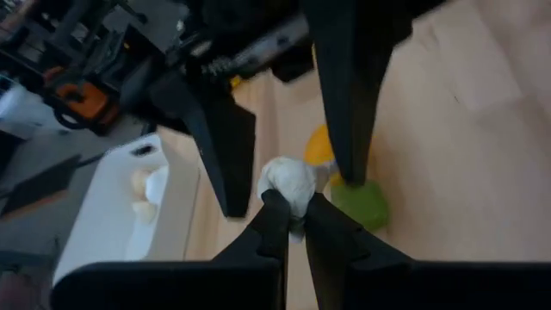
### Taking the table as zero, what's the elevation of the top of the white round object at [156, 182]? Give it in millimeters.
Its top is 64 mm up.

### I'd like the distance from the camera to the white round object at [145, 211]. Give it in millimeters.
394 mm.

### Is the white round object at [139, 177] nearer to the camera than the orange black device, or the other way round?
The white round object is the nearer one.

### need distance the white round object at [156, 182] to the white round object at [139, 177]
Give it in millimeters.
Just about 71 mm.

